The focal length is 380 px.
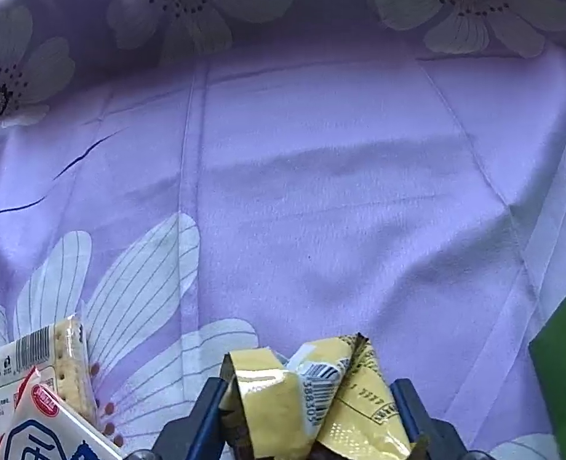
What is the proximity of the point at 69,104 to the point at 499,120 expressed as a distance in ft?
1.312

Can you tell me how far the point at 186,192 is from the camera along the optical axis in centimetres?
21.3

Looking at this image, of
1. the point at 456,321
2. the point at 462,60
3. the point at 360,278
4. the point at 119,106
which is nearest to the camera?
the point at 456,321

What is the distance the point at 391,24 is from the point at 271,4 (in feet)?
0.406

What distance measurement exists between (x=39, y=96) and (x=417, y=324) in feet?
1.605

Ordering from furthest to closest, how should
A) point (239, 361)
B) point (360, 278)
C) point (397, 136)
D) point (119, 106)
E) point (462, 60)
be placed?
point (119, 106) → point (462, 60) → point (397, 136) → point (360, 278) → point (239, 361)

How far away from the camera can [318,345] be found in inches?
4.22

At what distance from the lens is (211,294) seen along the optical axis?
16.7 cm

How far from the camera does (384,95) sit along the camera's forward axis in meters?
0.237

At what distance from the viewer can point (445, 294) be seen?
14.3cm

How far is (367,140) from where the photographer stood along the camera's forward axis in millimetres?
210

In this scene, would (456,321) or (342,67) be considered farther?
(342,67)

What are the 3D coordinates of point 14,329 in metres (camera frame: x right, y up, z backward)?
(-0.160, -0.050, -0.176)

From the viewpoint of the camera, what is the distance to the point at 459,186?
17.6cm

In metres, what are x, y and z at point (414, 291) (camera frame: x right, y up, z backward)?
(0.054, -0.024, -0.147)

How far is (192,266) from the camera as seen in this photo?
0.179 m

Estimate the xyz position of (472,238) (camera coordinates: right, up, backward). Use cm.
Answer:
(8.4, -0.2, -15.4)

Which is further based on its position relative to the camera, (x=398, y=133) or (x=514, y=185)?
(x=398, y=133)

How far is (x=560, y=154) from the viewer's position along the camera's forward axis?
173mm

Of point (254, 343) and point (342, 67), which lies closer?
point (254, 343)

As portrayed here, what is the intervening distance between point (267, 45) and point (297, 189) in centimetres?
19.9

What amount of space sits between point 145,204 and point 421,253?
0.156m

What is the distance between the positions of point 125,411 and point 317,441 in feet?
0.330
